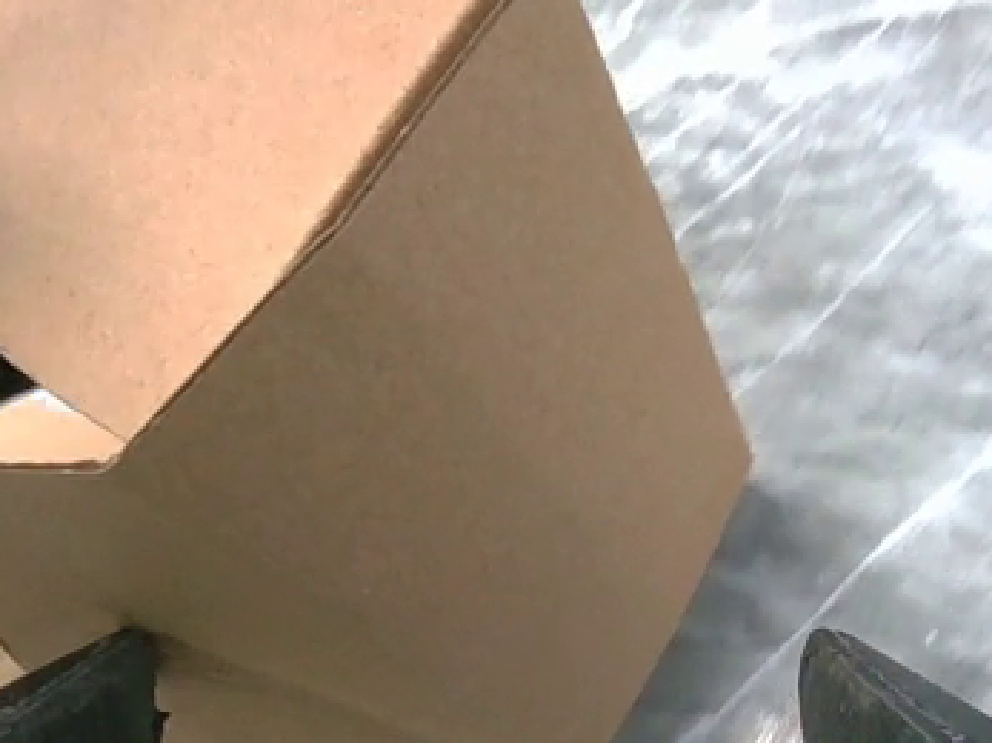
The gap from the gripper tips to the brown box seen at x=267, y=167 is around 7 cm.
